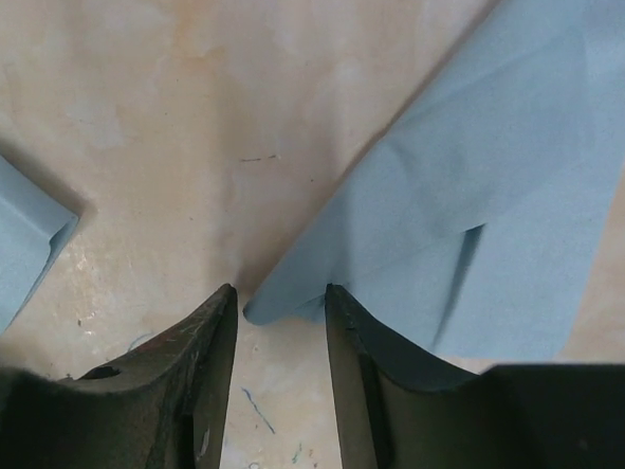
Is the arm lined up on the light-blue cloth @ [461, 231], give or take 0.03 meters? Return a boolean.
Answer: false
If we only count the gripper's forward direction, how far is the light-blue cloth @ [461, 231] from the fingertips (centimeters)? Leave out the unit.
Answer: 1.1
